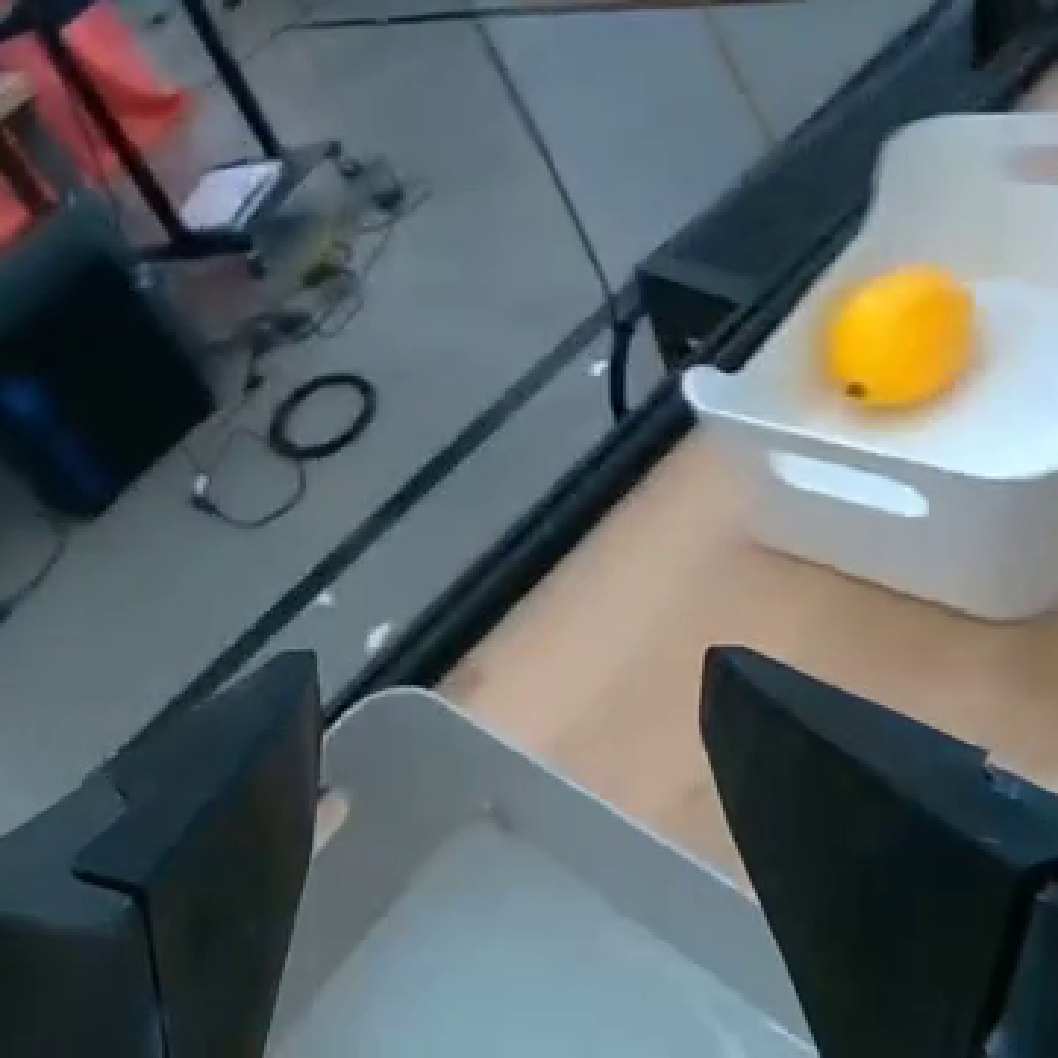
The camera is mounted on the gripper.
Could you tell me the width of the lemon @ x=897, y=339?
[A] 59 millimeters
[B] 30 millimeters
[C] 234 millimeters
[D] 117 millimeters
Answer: [A]
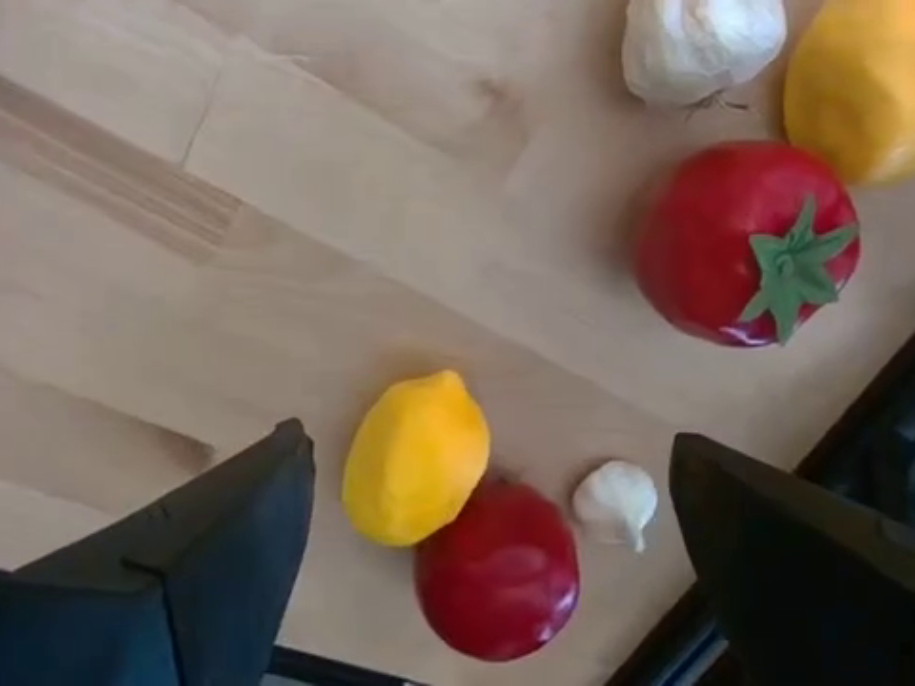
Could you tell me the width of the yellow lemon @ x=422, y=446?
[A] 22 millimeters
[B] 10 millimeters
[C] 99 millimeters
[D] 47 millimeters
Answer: [D]
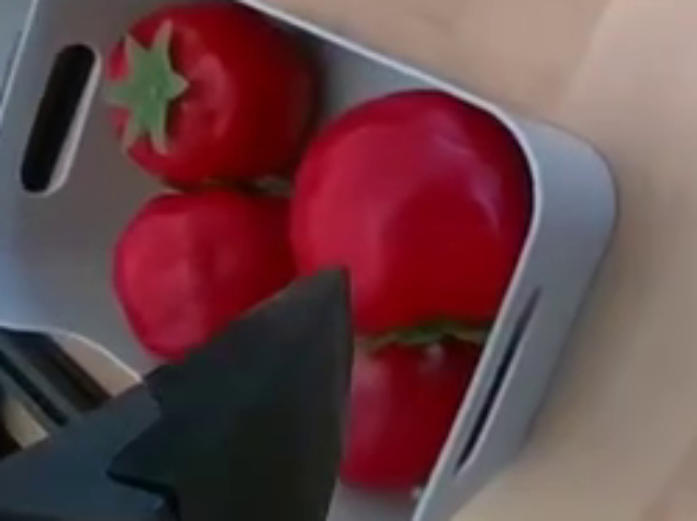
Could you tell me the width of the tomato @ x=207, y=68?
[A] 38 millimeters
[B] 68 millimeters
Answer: [B]
